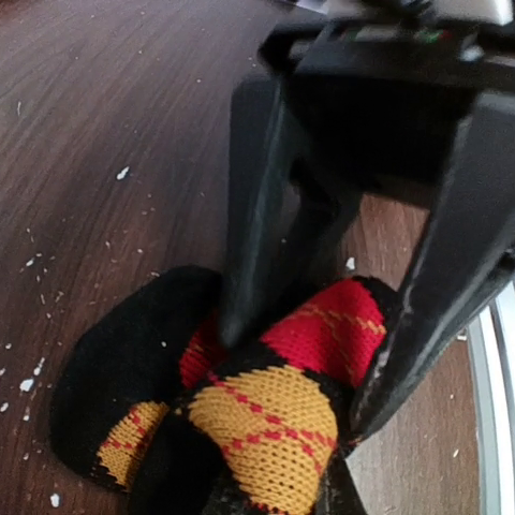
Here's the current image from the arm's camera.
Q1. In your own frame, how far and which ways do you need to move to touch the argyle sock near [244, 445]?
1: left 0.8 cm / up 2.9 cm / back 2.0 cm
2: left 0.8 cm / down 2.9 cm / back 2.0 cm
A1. 1

